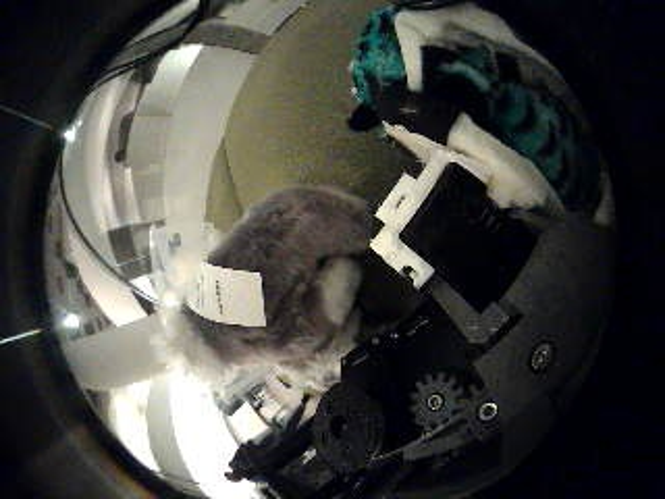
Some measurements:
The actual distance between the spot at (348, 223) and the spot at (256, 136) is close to 229 millimeters.
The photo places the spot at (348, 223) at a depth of 82 millimeters.
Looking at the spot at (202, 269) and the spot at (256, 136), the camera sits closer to the spot at (202, 269).
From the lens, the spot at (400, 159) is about 87 millimeters away.
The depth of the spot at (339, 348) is 86 millimeters.
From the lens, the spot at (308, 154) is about 137 millimeters away.
